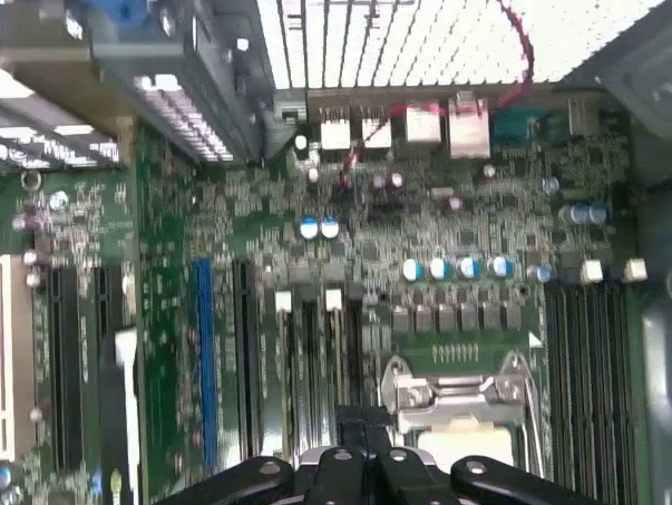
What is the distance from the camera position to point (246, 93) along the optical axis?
0.533 feet

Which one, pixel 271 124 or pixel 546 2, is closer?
pixel 546 2

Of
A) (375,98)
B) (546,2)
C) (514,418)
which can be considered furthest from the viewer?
(514,418)

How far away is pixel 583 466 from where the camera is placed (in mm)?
204

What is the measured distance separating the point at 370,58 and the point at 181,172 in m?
0.083

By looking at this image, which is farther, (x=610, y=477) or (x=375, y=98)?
(x=610, y=477)

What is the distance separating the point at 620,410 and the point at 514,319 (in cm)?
6.7

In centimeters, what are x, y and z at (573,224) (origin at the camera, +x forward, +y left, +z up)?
(21.0, -11.3, 1.3)

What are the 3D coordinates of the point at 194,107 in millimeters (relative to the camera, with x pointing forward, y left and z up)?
(129, 42, 43)

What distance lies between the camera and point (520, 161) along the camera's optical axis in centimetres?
21.0

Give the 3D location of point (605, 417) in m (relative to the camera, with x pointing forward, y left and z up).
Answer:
(0.204, -0.127, -0.077)

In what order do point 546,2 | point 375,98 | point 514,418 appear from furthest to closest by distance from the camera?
point 514,418, point 375,98, point 546,2

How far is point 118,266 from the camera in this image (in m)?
0.200

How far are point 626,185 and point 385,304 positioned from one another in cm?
13.1

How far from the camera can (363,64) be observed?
0.150 meters

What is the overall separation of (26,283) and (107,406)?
9.7 cm

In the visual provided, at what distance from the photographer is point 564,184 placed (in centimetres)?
21.0

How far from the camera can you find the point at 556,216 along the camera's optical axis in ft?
0.687

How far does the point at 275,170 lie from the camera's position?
8.08 inches

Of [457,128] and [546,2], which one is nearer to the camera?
[546,2]

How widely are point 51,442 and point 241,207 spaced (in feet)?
0.437

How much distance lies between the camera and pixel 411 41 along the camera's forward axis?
0.446 feet

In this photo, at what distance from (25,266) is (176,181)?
0.287 ft
